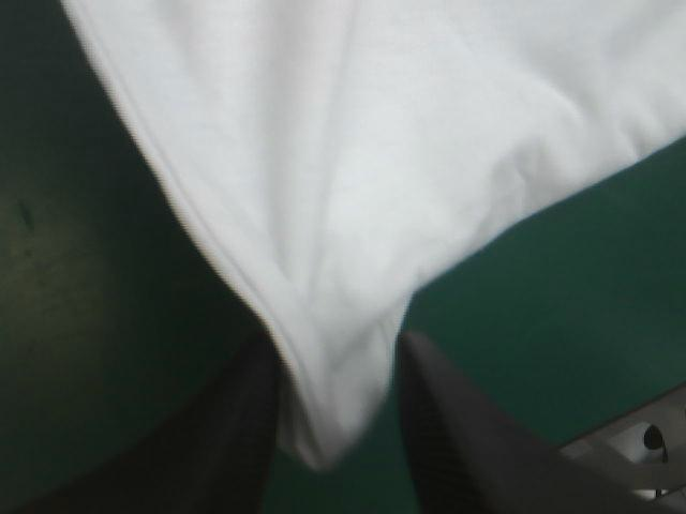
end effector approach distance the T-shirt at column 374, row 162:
7 cm
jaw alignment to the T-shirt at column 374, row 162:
1 cm right, 3 cm up
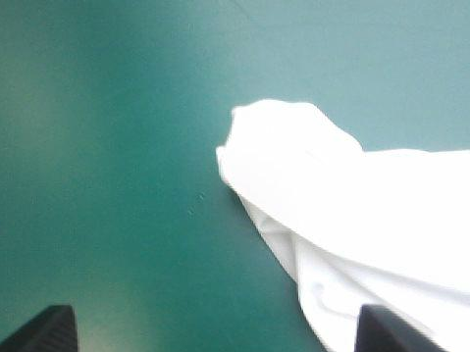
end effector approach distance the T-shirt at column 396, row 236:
18 cm
